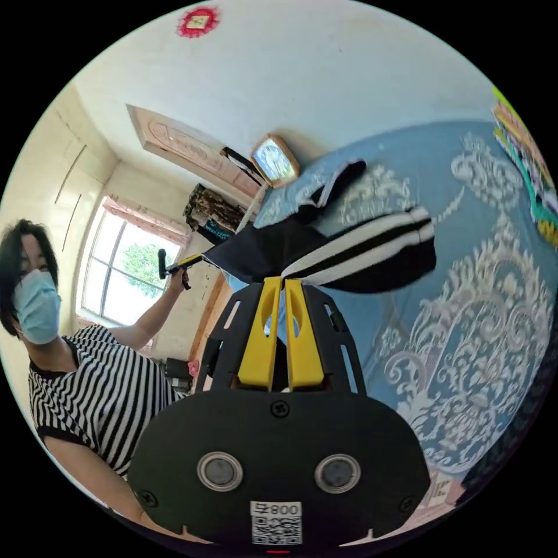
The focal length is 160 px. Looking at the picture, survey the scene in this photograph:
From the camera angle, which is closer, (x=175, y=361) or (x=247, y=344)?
(x=247, y=344)

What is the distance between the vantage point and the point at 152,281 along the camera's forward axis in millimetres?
3057

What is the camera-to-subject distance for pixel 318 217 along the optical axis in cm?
64.2

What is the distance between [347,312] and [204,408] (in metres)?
0.393

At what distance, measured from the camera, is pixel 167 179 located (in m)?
2.326

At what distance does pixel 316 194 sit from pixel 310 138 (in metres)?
0.501

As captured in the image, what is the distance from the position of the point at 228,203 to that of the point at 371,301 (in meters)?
2.725

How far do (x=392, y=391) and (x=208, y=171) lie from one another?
8.932 ft

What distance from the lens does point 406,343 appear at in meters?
0.246

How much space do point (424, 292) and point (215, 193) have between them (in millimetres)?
2768

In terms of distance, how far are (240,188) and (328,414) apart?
2517 mm

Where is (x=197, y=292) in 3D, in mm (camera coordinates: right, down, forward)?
(-1834, 186, 3427)

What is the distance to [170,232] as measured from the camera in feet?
8.996

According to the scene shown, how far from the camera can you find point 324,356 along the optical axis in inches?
2.66

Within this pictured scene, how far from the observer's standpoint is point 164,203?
256.0 cm

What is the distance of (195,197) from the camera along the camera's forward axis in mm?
2186

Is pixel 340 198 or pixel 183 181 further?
pixel 183 181

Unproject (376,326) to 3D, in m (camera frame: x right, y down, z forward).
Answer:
(0.213, 0.092, 0.309)

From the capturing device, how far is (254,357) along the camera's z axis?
0.067 m

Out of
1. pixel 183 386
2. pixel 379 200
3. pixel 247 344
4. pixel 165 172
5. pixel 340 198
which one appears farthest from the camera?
pixel 183 386

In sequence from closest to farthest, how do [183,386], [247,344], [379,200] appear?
[247,344], [379,200], [183,386]

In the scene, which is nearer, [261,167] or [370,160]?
[370,160]

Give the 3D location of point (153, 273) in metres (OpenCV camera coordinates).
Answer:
(-2.792, -0.243, 3.004)
